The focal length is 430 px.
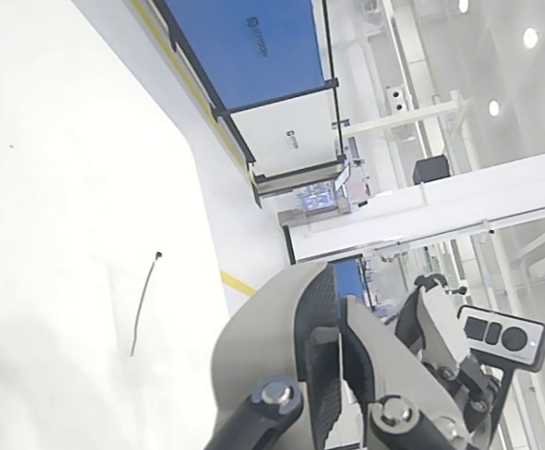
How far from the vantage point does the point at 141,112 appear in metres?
0.566

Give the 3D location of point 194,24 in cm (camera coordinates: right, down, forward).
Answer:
(-26.4, -72.3, 175.1)

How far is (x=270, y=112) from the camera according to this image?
232.7 centimetres

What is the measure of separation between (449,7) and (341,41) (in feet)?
4.858

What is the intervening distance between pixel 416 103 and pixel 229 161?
9.677ft

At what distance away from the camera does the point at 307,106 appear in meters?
2.317

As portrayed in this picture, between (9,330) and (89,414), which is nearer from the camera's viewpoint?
(9,330)

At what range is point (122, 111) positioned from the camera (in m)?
0.522

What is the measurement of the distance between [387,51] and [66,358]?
463.1cm

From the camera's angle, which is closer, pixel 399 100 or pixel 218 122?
pixel 218 122

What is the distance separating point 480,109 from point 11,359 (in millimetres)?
4978

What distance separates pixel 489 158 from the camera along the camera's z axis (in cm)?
439.5

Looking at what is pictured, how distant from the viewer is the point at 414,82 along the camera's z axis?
15.364 ft

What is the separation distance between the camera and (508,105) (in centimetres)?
406.0

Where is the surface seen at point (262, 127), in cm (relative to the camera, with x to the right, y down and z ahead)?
(-2.6, -50.6, 243.8)

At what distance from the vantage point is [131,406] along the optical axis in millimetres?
396

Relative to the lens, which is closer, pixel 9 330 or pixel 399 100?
pixel 9 330

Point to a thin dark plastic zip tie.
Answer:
(158, 255)
